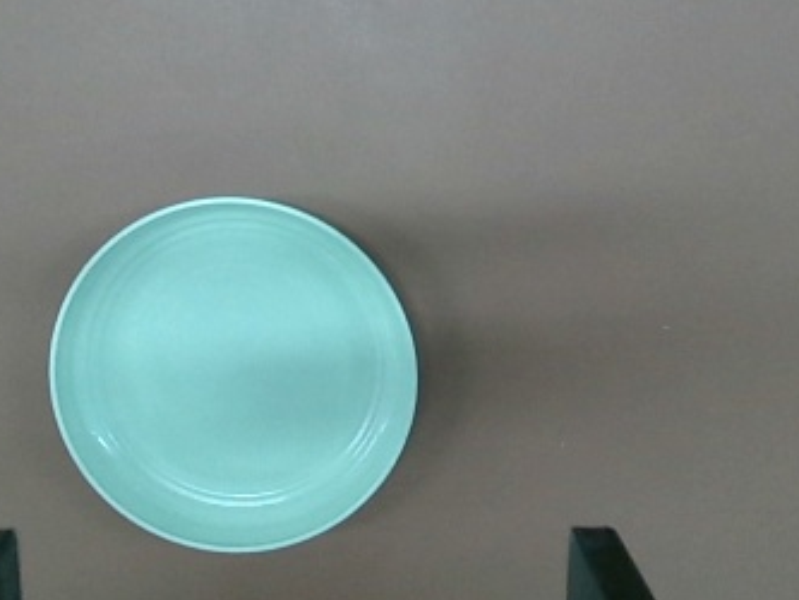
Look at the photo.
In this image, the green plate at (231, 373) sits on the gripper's left.
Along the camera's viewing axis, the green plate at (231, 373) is 518 millimetres out.
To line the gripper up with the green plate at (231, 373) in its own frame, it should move 59 millimetres left and 66 millimetres down.
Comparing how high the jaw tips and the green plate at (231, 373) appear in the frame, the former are lower.
